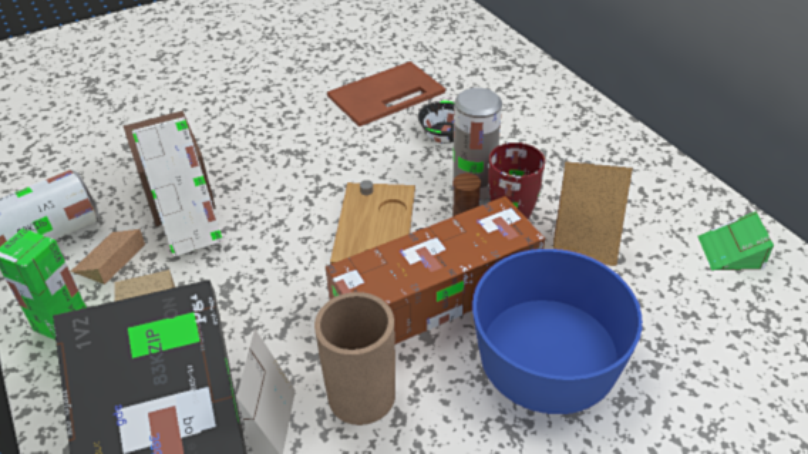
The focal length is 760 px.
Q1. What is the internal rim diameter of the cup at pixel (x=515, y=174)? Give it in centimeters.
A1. 5.9

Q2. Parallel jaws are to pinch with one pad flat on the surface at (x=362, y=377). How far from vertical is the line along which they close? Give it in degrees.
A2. 89

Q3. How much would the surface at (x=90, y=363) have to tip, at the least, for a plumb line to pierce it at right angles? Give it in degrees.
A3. 27

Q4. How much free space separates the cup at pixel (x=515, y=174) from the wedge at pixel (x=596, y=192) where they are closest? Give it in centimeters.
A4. 2.7

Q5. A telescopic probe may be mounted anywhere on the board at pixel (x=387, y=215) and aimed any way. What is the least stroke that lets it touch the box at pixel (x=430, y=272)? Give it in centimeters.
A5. 1.0

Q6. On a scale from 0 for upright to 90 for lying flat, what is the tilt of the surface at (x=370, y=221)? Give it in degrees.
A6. 90

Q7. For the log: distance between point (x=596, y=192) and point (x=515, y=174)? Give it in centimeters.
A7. 11.7

